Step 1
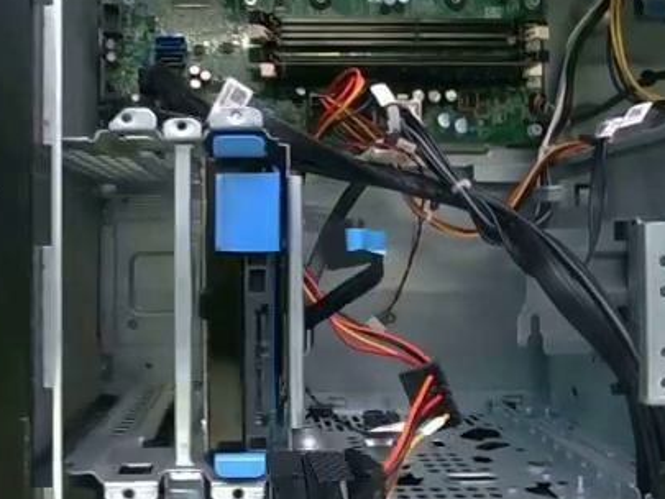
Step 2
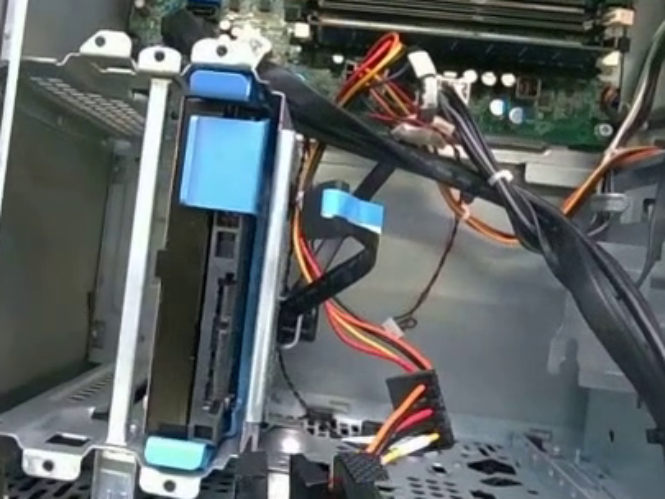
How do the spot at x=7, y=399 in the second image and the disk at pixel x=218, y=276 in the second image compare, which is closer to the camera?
The disk at pixel x=218, y=276 in the second image
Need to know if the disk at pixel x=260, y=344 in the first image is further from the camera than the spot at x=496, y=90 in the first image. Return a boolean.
False
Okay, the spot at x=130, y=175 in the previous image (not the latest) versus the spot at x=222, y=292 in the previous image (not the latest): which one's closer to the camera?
The spot at x=222, y=292 in the previous image (not the latest)
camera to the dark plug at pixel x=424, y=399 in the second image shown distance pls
~205 millimetres
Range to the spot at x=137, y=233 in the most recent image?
~185 millimetres
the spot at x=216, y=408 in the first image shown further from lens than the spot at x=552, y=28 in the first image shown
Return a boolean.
False
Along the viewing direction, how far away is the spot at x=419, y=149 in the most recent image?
~276 millimetres
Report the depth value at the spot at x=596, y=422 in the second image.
~317 millimetres
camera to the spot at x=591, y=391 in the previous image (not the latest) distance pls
~337 millimetres
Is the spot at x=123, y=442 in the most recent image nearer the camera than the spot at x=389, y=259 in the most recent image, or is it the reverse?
The spot at x=123, y=442 in the most recent image
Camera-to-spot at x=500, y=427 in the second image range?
~341 millimetres
